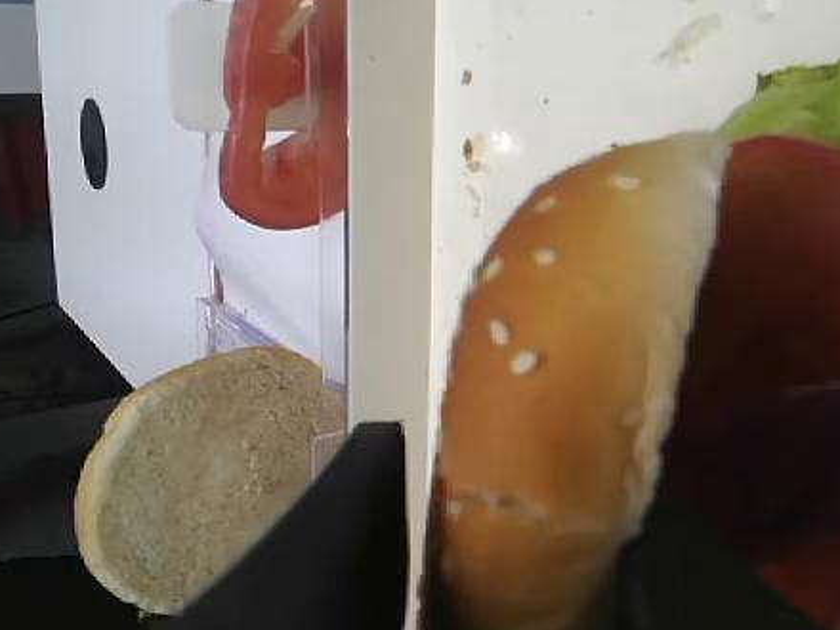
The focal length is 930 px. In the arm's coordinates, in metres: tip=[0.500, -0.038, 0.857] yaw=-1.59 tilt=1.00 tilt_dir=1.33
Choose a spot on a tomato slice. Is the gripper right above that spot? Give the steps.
Tomato slice: at (839, 273)
Going straight down, the gripper lands at: (722, 429)
Offset right in the image ≈ 0.012 m
Offset up in the image ≈ 0.025 m
Image right, in the arm's axes = (cos(yaw), sin(yaw)) = (cos(-1.59), sin(-1.59)) = (-0.019, -1.000)
Image up, in the arm's axes = (-sin(yaw), cos(yaw)) = (1.000, -0.019)
Move = offset right × image right + offset up × image up = 0.012 × (-0.019, -1.000) + 0.025 × (1.000, -0.019) = (0.025, -0.012) m
Goal = tip + move = (0.500, -0.038) + (0.025, -0.012) = (0.525, -0.050) m
Length of the move = √(0.025² + (-0.012)²) = 0.028 m
Lined up (within 0.02 m)? 0.028 ≥ 0.02, so no
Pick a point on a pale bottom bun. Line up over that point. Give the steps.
Pale bottom bun: at (197, 461)
Going straight down, the gripper lands at: (722, 429)
Offset right in the image ≈ -0.192 m
Offset up in the image ≈ -0.073 m
Image right, in the arm's axes = (cos(yaw), sin(yaw)) = (cos(-1.59), sin(-1.59)) = (-0.019, -1.000)
Image up, in the arm's axes = (-sin(yaw), cos(yaw)) = (1.000, -0.019)
Move = offset right × image right + offset up × image up = -0.192 × (-0.019, -1.000) + (-0.073) × (1.000, -0.019) = (-0.069, 0.193) m
Goal = tip + move = (0.500, -0.038) + (-0.069, 0.193) = (0.431, 0.155) m
Length of the move = √((-0.069)² + 0.193²) = 0.205 m
Lined up already (within 0.02 m)? 0.205 ≥ 0.02, so no
